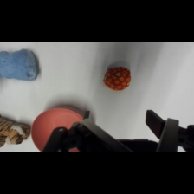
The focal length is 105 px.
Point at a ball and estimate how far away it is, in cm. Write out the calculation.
Pixel: (117, 78)
Edge pixels: (104, 78), (130, 78)
Span in pixels = 130 − 104 = 26 px
True span ≈ 6.4 cm
Depth = focal length × true span ÷ span in pixels = 105 × 6.4 ÷ 26 = 25.8 cm
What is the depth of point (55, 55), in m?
0.29
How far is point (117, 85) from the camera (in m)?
0.26
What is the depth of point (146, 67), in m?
0.30
